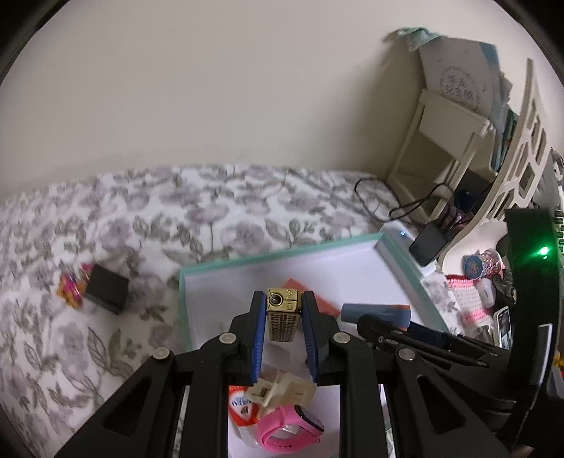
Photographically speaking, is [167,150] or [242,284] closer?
[242,284]

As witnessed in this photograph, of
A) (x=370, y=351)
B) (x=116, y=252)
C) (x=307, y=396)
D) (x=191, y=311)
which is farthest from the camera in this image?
(x=116, y=252)

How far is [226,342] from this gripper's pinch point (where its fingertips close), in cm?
6.0

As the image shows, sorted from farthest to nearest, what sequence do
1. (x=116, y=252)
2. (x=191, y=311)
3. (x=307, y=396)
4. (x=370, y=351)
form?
(x=116, y=252)
(x=191, y=311)
(x=307, y=396)
(x=370, y=351)

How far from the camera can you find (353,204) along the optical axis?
39.5cm

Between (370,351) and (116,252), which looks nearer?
(370,351)

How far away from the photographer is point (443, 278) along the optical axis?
0.998 ft

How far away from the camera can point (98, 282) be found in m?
0.165

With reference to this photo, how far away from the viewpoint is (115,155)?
351 millimetres

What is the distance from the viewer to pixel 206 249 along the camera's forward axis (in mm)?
271

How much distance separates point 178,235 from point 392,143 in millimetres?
546

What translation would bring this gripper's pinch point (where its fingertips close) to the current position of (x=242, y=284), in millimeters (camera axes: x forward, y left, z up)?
(113, 44, -13)

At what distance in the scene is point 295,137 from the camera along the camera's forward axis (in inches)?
17.08

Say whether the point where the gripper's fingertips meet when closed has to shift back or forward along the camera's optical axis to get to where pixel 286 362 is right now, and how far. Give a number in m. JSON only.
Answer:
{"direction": "forward", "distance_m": 0.060}

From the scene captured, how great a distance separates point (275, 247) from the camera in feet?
0.962

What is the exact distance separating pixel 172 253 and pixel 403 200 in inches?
20.23

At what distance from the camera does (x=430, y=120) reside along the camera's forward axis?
1.194 feet

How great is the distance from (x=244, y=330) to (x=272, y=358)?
129mm

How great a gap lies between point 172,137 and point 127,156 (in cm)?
11.9

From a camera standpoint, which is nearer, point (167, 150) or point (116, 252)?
point (116, 252)

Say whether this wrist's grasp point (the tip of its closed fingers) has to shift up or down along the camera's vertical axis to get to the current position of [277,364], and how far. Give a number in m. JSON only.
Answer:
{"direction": "down", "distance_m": 0.084}

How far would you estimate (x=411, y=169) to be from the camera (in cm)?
53.3

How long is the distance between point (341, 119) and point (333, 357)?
0.485 m

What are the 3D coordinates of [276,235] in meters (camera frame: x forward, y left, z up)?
(0.306, 0.007, 0.009)

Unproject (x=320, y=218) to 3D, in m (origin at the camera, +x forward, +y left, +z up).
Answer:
(0.349, -0.064, 0.038)

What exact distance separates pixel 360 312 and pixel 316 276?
0.343 feet

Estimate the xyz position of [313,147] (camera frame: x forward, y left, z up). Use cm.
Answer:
(46.0, -7.5, 21.7)
